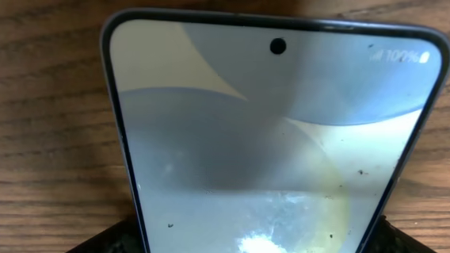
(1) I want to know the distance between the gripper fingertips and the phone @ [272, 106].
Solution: About 5.4 centimetres
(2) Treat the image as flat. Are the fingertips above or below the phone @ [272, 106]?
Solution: Below
